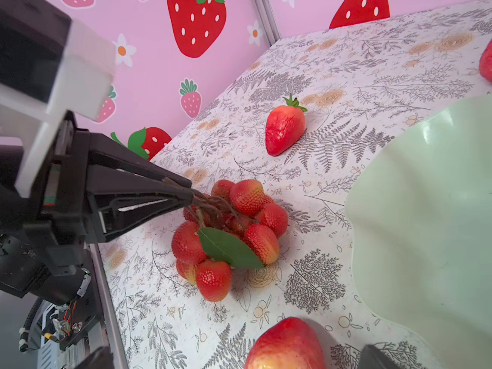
In the camera image, which side of the green-capped strawberry at (284,125), right or left, is the one farther from the gripper? right
Is the pale green fruit bowl at (473,202)'s pixel x-coordinate less than half the image width? no
